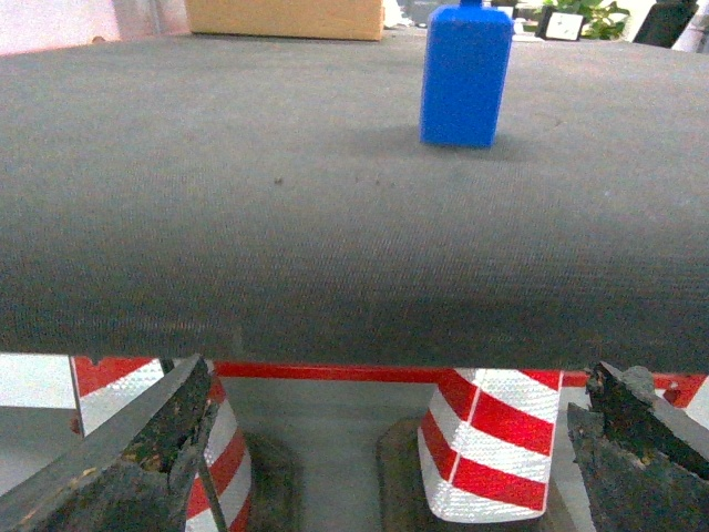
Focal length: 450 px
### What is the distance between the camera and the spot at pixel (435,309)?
~20 cm

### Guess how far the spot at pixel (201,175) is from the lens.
~24 cm

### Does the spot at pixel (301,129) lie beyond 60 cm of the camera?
Nope

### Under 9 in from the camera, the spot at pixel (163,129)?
Nope

